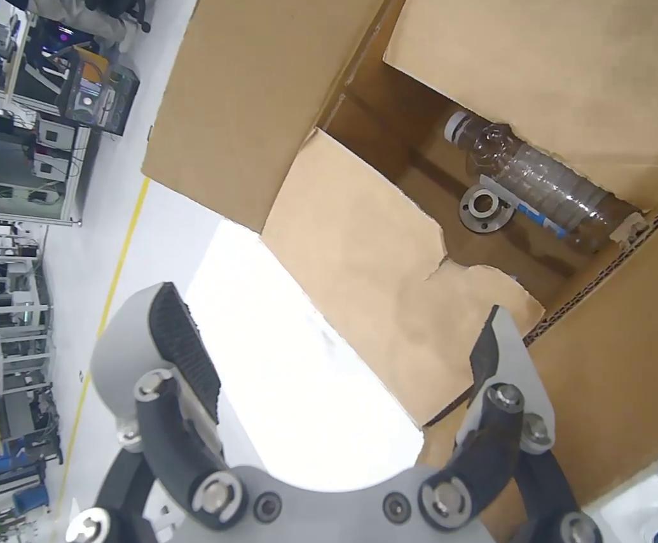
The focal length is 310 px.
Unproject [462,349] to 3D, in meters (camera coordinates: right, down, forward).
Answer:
(0.088, 0.052, 0.195)

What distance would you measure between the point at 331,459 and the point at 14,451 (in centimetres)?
579.7

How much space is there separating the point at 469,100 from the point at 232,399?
623 millimetres

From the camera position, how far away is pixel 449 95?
0.759ft

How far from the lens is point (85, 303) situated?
117.66 inches

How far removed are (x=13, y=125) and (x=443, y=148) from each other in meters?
3.958

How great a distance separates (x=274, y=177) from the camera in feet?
0.977

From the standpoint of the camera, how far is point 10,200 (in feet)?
8.462

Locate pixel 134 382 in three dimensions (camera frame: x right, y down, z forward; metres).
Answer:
(-0.055, 0.031, 0.082)

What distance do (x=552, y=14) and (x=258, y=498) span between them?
280mm

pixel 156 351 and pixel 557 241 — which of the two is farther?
pixel 557 241

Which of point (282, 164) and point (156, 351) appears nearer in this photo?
point (156, 351)

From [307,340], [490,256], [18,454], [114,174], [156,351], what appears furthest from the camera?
[18,454]

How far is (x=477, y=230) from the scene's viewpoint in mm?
333

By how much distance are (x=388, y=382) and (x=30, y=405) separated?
19.434 ft

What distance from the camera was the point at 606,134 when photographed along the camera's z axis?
165 mm

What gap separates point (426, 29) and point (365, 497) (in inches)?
11.84

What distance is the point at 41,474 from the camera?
13.889ft

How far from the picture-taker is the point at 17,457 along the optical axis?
3.742m

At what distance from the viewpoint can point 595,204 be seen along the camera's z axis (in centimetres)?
23.6

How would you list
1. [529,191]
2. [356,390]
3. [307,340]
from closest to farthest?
1. [529,191]
2. [356,390]
3. [307,340]

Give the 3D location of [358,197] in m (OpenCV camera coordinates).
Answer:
(0.023, -0.059, 0.247)

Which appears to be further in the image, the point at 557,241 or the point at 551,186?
the point at 557,241
